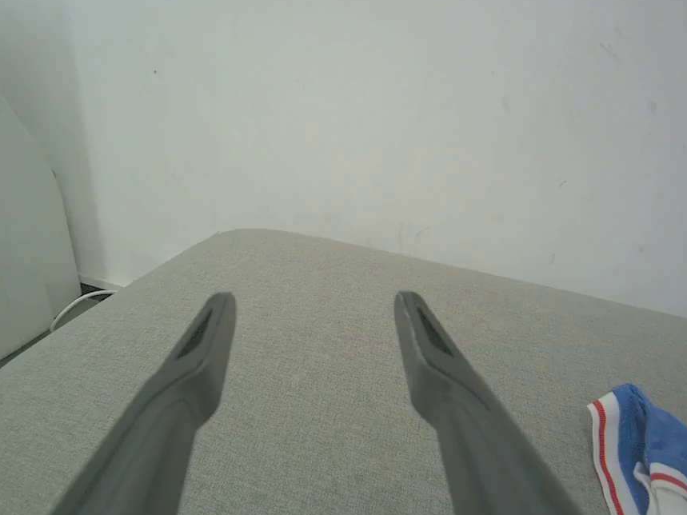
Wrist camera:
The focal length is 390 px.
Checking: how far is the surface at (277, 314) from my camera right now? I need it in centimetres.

39.7 cm

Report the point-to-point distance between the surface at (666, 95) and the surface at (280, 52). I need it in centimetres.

57.9 cm

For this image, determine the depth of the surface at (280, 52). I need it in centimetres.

64.2 cm

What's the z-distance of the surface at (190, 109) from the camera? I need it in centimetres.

72.3 cm

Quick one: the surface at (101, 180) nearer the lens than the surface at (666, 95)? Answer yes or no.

no

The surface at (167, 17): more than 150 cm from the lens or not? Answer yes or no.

no

